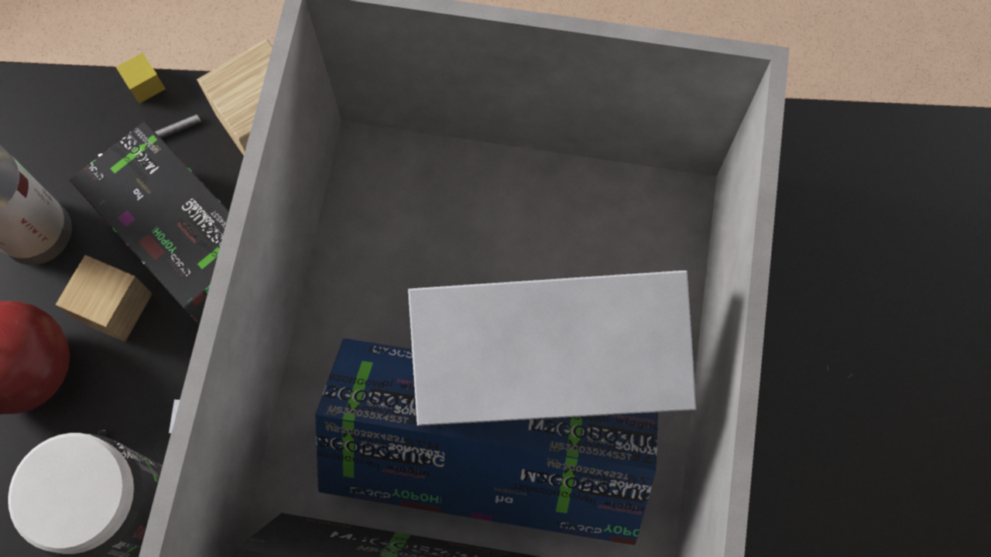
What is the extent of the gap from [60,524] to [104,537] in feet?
0.08

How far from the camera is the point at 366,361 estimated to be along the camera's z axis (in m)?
0.67

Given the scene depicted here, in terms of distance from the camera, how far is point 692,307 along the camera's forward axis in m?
0.76

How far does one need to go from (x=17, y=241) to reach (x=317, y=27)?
0.836ft

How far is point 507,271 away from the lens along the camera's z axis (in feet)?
2.52

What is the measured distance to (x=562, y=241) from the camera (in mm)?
775

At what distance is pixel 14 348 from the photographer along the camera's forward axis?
0.69 meters

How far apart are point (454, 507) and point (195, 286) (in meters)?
0.21

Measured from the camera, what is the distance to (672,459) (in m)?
0.72

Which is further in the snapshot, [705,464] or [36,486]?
[705,464]

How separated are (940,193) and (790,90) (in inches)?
43.86

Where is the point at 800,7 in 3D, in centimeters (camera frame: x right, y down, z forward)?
(53.9, -47.9, 190.9)

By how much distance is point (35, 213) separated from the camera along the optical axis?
72.4 centimetres

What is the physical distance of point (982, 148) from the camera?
80.0 centimetres

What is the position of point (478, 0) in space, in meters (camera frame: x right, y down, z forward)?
(-0.031, -0.493, 1.916)

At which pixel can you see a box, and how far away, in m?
(552, 348), 0.592 m

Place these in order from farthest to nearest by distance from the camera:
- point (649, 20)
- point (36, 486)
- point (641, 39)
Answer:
point (649, 20) → point (641, 39) → point (36, 486)

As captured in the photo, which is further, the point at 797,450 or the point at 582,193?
the point at 582,193
